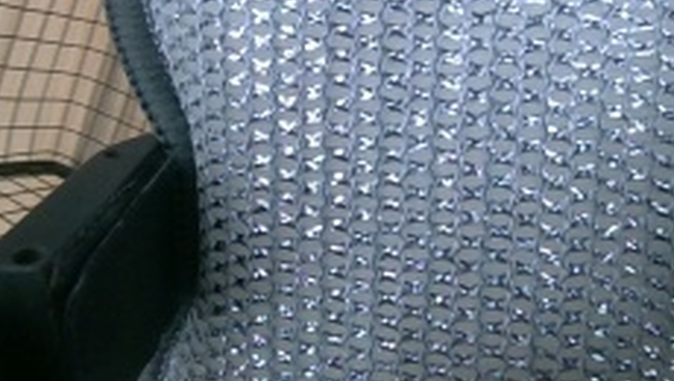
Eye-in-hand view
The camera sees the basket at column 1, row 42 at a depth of 31.3 cm.
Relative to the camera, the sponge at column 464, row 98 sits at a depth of 7.3 cm.
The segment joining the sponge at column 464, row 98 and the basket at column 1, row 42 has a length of 30.6 cm.
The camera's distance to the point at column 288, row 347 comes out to 8.2 cm.
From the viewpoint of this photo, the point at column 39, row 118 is 30.8 cm away.
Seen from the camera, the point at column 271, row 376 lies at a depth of 8.3 cm.
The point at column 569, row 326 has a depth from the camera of 7.9 cm.
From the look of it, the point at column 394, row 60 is 7.3 cm from the camera.
